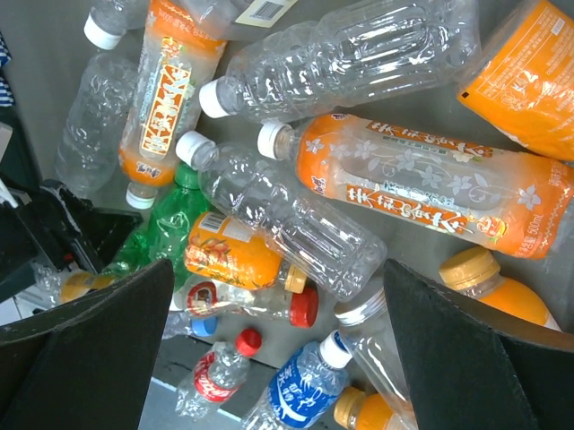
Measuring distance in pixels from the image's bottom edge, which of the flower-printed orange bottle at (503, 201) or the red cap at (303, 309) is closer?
The red cap
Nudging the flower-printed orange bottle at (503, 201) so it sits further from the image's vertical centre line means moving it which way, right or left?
Right
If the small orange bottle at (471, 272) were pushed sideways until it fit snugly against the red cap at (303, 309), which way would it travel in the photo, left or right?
Left
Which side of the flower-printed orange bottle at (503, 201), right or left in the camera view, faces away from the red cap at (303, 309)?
Right
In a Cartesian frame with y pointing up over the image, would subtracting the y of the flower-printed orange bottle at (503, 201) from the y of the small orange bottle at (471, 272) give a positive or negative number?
Negative
